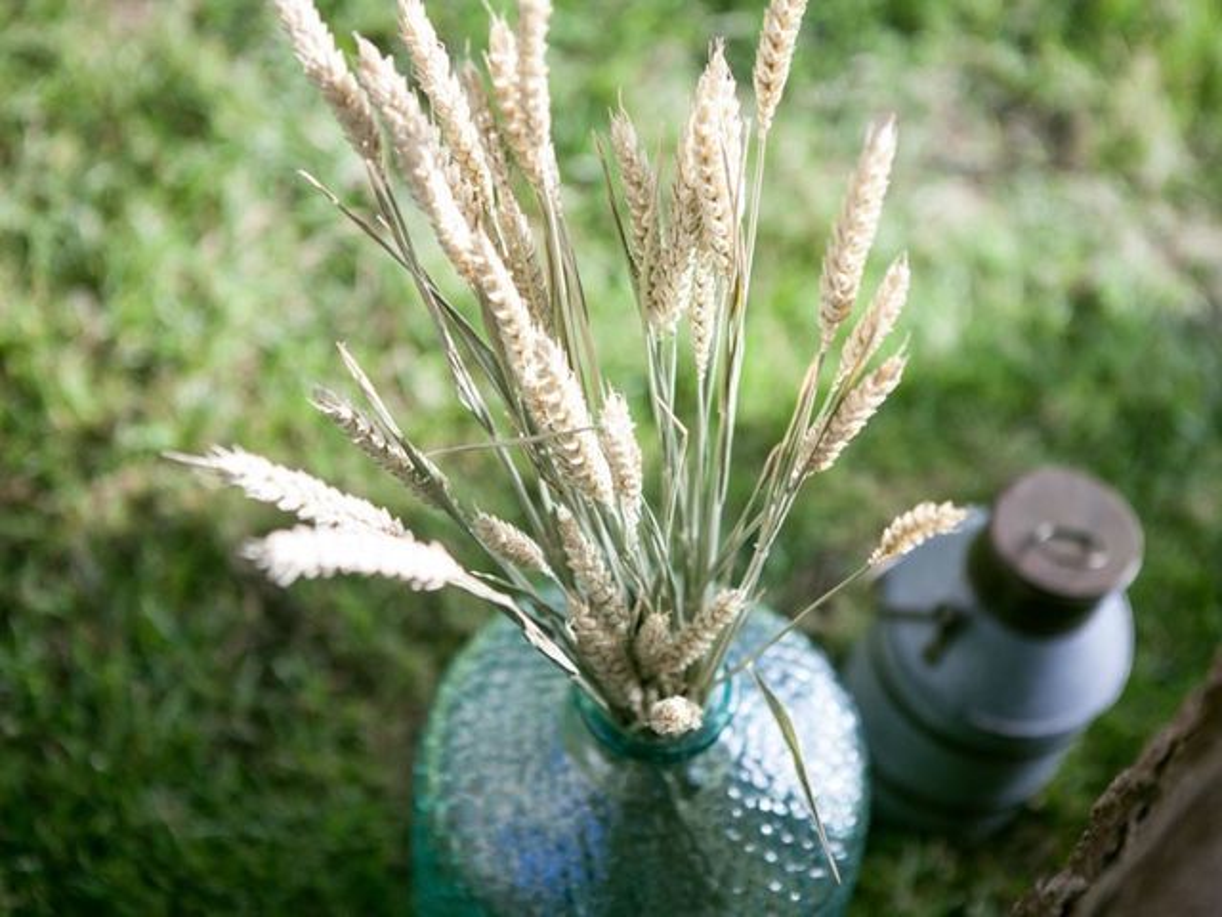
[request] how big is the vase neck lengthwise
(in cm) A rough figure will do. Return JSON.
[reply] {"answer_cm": 6}
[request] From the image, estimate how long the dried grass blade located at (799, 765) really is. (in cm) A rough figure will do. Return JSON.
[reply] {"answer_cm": 10}
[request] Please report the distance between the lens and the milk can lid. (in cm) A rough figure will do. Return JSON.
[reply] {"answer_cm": 127}
